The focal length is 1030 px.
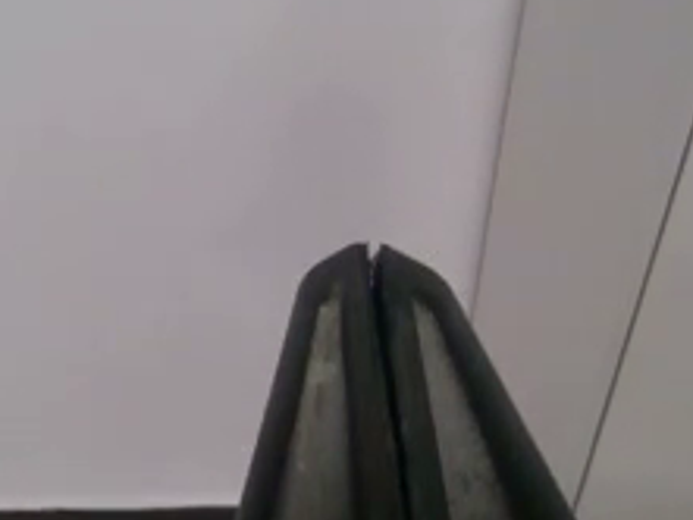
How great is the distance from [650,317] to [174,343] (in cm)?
38.6

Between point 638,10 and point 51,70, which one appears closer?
point 638,10

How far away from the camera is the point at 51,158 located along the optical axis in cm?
62.1

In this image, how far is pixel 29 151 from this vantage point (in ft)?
2.022

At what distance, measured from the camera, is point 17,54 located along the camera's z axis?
1.899 ft

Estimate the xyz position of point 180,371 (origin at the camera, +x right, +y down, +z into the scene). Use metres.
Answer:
(-0.126, 0.083, 0.741)

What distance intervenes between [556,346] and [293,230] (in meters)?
0.208

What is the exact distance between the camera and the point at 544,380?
56.0 centimetres

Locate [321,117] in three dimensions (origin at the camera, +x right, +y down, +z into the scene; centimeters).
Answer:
(-1.8, -8.6, 62.6)

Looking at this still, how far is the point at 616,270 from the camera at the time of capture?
0.450 meters

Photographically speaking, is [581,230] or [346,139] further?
[346,139]

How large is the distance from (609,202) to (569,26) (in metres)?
0.104

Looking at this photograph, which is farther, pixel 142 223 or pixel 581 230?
pixel 142 223

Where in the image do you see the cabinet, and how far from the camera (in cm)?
(638, 220), 42.4 cm

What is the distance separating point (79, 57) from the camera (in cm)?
58.5

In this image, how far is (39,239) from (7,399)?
0.506 feet

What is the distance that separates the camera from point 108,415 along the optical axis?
0.760 m

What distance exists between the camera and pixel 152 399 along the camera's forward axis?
756mm
